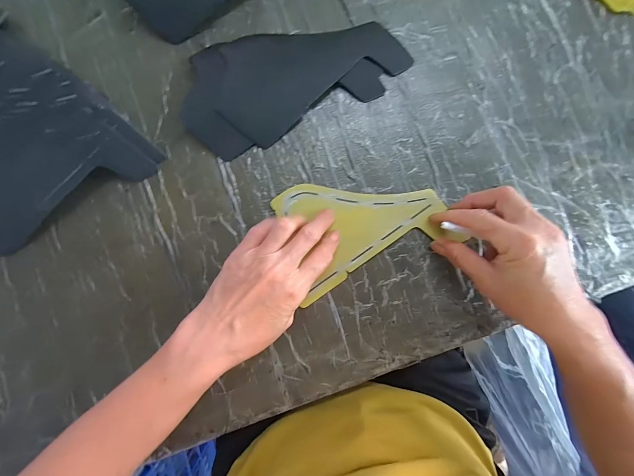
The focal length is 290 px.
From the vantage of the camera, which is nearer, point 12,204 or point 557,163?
point 557,163

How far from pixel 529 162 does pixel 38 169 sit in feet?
1.560

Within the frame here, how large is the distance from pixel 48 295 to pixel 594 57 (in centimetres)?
59.6

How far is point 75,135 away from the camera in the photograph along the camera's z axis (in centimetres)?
26.1

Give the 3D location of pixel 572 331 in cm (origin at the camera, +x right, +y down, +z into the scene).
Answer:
(18.7, 6.8, 21.1)

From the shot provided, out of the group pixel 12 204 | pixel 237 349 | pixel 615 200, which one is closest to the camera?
pixel 237 349

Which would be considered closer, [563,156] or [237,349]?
[237,349]

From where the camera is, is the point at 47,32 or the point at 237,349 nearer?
the point at 237,349

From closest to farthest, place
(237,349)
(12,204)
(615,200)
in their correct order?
(237,349)
(615,200)
(12,204)

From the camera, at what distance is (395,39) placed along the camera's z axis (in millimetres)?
294

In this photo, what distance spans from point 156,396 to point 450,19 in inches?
16.74

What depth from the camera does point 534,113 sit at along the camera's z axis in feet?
0.946

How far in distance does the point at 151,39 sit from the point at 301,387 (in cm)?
38.6

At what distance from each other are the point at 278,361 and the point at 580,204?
0.332 meters

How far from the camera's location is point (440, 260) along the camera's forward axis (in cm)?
28.6

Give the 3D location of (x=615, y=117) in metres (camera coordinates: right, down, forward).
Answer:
(0.292, -0.118, 0.283)

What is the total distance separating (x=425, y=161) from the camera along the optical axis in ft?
0.960

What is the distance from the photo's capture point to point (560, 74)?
28.9cm

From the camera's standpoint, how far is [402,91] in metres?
0.295

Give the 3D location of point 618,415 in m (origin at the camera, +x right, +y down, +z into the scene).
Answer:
(0.225, 0.132, 0.216)

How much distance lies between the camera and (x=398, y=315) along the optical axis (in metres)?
0.284

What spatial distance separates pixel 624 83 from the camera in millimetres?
283

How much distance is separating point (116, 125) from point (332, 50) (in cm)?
22.1
